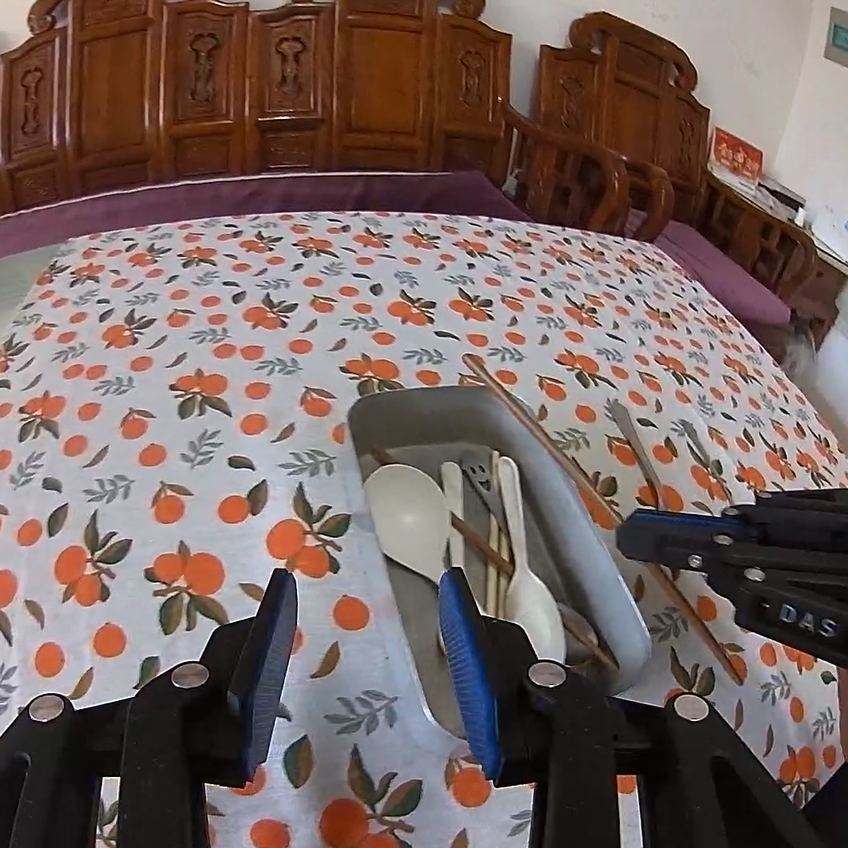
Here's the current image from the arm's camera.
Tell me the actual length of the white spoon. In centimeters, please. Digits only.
7.2
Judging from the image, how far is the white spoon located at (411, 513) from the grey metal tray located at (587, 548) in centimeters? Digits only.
10.6
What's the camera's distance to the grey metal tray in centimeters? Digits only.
26.0
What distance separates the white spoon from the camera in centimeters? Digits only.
28.7
